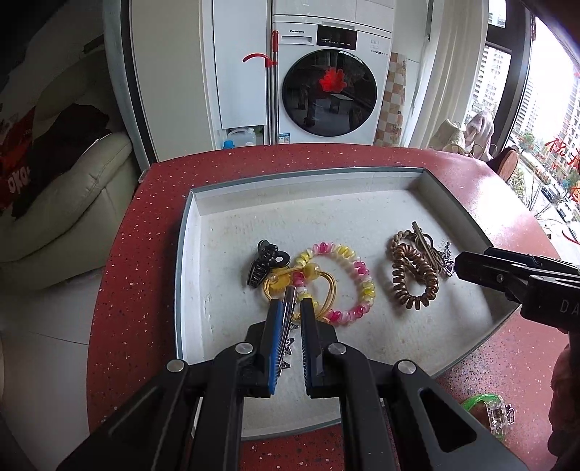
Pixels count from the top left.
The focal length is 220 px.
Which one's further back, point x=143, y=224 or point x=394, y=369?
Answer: point x=143, y=224
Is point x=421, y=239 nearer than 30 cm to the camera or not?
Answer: Yes.
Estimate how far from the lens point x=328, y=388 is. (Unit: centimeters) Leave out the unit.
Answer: 6.2
